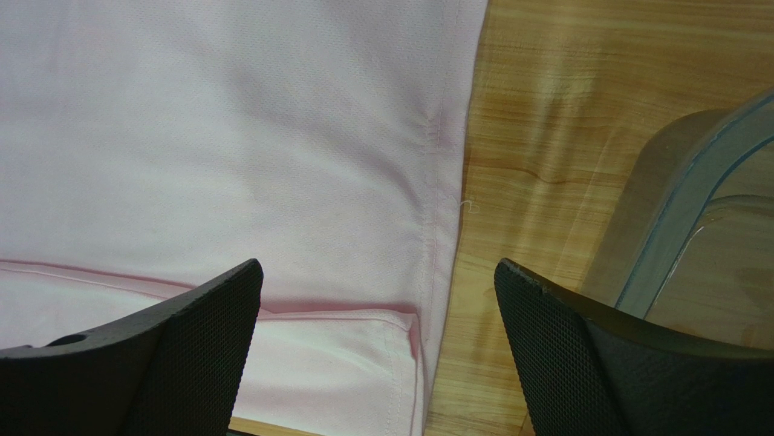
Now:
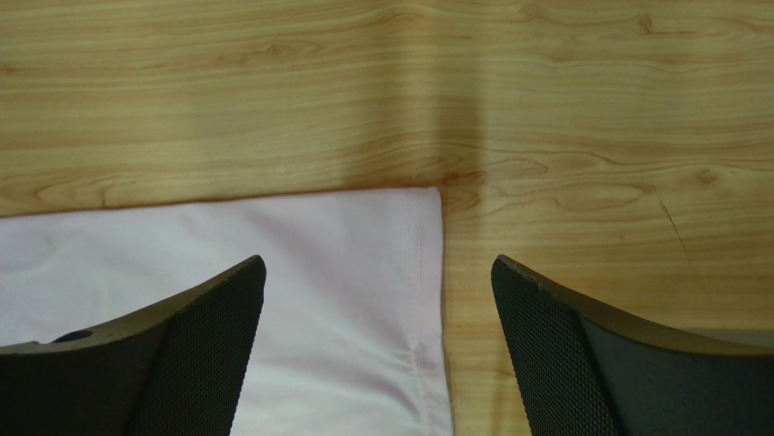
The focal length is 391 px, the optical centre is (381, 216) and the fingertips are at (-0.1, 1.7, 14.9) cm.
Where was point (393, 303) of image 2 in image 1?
[417, 49]
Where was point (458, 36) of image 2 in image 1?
out of view
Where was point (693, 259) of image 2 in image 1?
out of view
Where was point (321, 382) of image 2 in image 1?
[314, 152]
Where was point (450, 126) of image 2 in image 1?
out of view
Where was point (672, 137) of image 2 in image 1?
out of view
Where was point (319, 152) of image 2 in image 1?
out of view
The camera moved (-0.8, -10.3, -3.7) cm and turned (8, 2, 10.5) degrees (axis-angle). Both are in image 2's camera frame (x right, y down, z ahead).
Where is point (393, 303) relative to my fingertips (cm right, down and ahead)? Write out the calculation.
In image 1: (417, 49)
Lens distortion: small
Without the rotation = (417, 49) rotated by (-8, -2, -10.5) degrees = (377, 108)
Shift in y = 108 - 303 = -195 px
Pixels from centre = 108 - 216 = -108 px
Depth = (focal length * move down - pixels from centre * move ahead) / shift = (391 * (-10.3) - (-108) * (-3.7)) / (-195) = (-4027.3 - 399.6) / (-195) = -4426.9 / (-195) = 22.7 cm
Right of the camera = (x - centre x) * depth / focal length = (393 - 381) * 22.7 / 391 = 0.7 cm
Down from the camera = (y - centre y) * depth / focal length = (303 - 216) * 22.7 / 391 = 5.1 cm
From the fingertips = (right, down, depth) - fingertips = (0.7, 5.1, 22.7) - (-0.1, 1.7, 14.9) = (0.8, 3.4, 7.8) cm
Is that point where the fingertips would close? no
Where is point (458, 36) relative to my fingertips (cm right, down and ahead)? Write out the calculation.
In image 1: out of view, so can't triangulate
Depth by eye ~ 18.6 cm
Right of the camera = (x - centre x) * depth / focal length = (458 - 381) * 18.6 / 391 = 3.7 cm
Down from the camera = (y - centre y) * depth / focal length = (36 - 216) * 18.6 / 391 = -8.6 cm
From the fingertips = (right, down, depth) - fingertips = (3.7, -8.6, 18.6) - (-0.1, 1.7, 14.9) = (3.8, -10.3, 3.7) cm
Is that point where the fingertips would close? no
